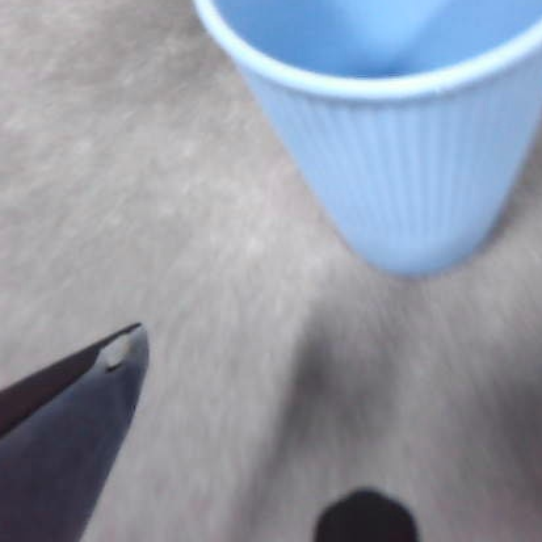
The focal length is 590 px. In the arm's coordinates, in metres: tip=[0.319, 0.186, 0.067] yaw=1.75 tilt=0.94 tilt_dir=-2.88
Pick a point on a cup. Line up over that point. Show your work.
Cup: pixel (406, 84)
Spot straight below the gripper: (372, 401)
Offset right in the picture ≈ 0.014 m
Offset up in the picture ≈ 0.023 m
Picture right, in the arm's axes = (cos(yaw), sin(yaw)) = (cos(1.75), sin(1.75)) = (-0.178, 0.984)
Picture up, in the arm's axes = (-sin(yaw), cos(yaw)) = (-0.984, -0.178)
Move = offset right · picture right + offset up · picture up = 0.014 · (-0.178, 0.984) + 0.023 · (-0.984, -0.178) = (-0.025, 0.010) m
Goal = tip + move = (0.319, 0.186) + (-0.025, 0.010) = (0.294, 0.196) m
Length of the move = √((-0.025)² + 0.010²) = 0.027 m
Lined up to begin with (within 0.02 m)? 0.027 ≥ 0.02, so no
